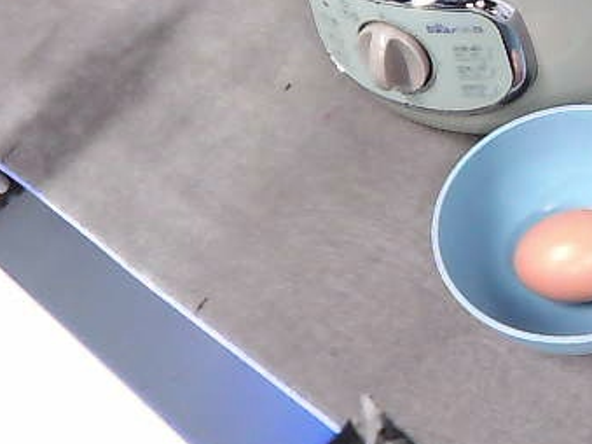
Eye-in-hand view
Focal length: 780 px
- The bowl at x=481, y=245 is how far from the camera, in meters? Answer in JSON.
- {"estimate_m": 0.378}
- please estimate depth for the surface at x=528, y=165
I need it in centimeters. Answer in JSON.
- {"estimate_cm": 37.9}
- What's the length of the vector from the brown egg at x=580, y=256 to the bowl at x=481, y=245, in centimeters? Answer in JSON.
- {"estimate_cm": 5.1}
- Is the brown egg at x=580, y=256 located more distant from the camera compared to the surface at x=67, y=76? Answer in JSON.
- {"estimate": false}
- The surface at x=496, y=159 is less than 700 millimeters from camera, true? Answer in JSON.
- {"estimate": true}
